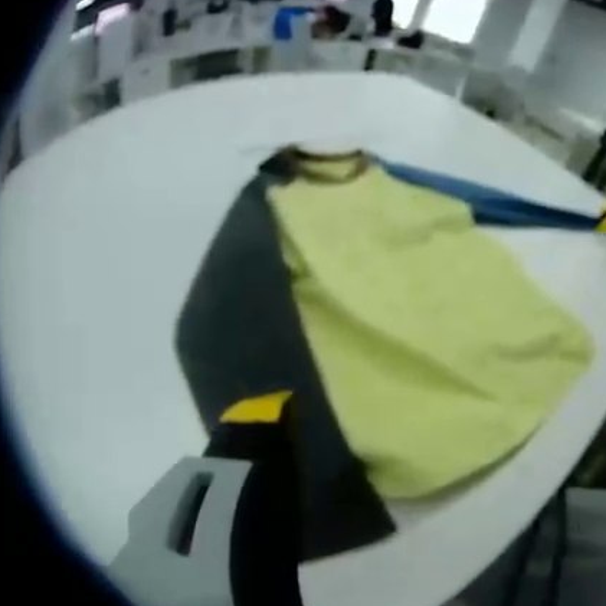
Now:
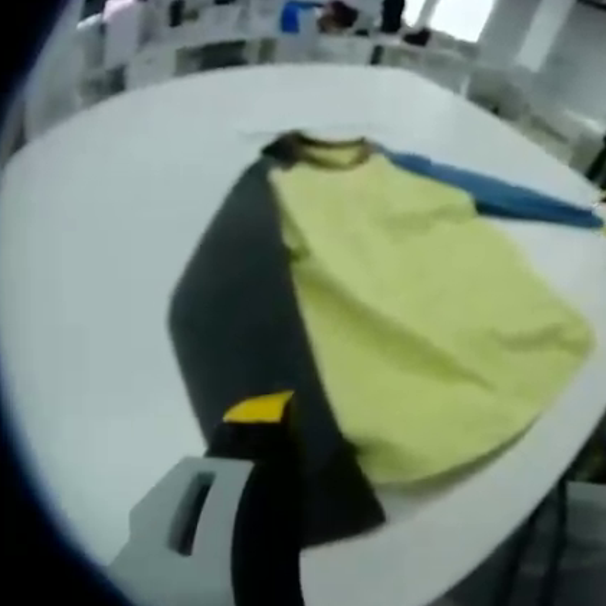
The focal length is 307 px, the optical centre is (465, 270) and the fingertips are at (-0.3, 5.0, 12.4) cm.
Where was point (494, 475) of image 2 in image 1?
[497, 485]
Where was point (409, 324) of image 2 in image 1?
[412, 341]
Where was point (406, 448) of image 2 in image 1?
[413, 462]
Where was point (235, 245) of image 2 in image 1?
[236, 266]
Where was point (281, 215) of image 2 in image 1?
[280, 233]
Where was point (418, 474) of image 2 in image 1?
[425, 487]
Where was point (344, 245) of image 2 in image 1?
[344, 262]
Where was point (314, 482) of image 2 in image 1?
[316, 486]
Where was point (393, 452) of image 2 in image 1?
[401, 467]
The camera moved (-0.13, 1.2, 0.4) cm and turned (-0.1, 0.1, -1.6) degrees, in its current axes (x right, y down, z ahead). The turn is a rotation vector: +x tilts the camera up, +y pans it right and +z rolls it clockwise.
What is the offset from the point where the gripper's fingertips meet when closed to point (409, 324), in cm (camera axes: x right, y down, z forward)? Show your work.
In image 1: (412, 341)
Lens distortion: small
With the camera's turn undone = (412, 341) rotated by (0.1, -0.1, 1.6) degrees = (410, 339)
Parallax in y = 339 - 324 = 15 px
Pixels from centre = 339 - 270 = 69 px
Depth = (focal length * move down - pixels from centre * move ahead) / parallax = (307 * 1.2 - 69 * 0.4) / 15 = (368.4 - 27.6) / 15 = 340.8 / 15 = 22.7 cm
Right of the camera ~ -4.3 cm
Down from the camera ~ 4.1 cm
Offset = (right, down, depth) - fingertips = (-4.3, 4.1, 22.7) - (-0.3, 5.0, 12.4) = (-4.0, -0.9, 10.3) cm
Is that point where the fingertips would close? no
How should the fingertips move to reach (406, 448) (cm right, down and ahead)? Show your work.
In image 1: (413, 462)
Lens distortion: too large to triangulate
Estimated depth ~ 15.6 cm
Right of the camera ~ -3.5 cm
Down from the camera ~ 10.5 cm
Offset = (right, down, depth) - fingertips = (-3.5, 10.5, 15.6) - (-0.3, 5.0, 12.4) = (-3.2, 5.5, 3.2) cm
Is that point where the fingertips would close? no
